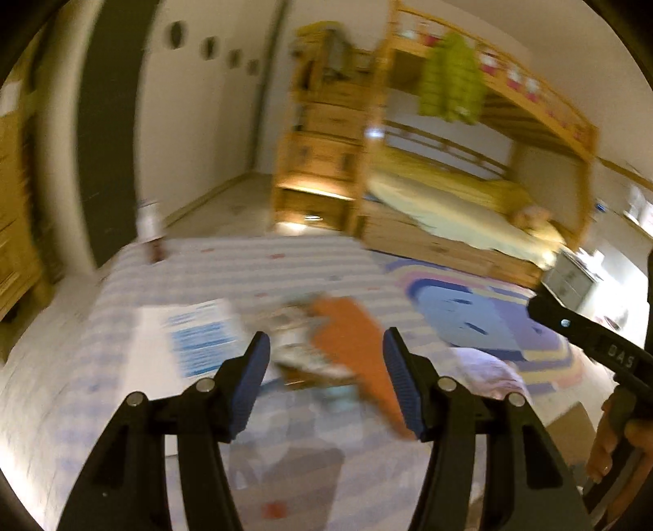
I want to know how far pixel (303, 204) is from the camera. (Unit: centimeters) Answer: Around 146.5 cm
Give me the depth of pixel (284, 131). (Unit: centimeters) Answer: Around 111.6 cm
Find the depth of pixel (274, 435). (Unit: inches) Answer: Around 6.6 in
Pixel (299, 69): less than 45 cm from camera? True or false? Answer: False
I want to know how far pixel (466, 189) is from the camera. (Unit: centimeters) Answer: Around 207.1 cm
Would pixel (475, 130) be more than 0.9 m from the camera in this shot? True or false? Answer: True
